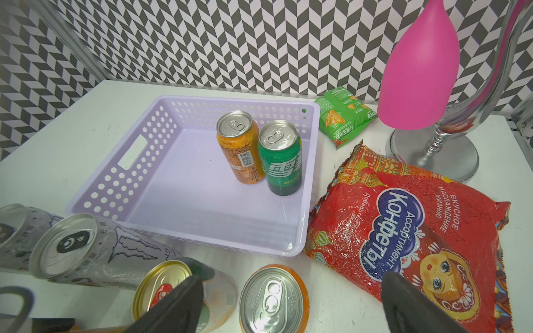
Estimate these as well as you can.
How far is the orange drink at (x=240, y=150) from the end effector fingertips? About 0.212 meters
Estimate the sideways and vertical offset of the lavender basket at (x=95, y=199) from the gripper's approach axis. Left: 0.302 meters / down: 0.078 meters
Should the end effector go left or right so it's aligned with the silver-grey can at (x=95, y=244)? Left
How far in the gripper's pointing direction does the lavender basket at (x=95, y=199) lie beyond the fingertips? About 0.186 meters
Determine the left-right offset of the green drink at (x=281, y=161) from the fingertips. Left: 0.002 meters
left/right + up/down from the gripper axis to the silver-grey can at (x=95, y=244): Left: 0.169 meters / down: 0.039 meters
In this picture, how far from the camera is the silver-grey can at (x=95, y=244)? About 0.167 meters
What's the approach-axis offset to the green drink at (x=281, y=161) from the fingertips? About 0.177 meters
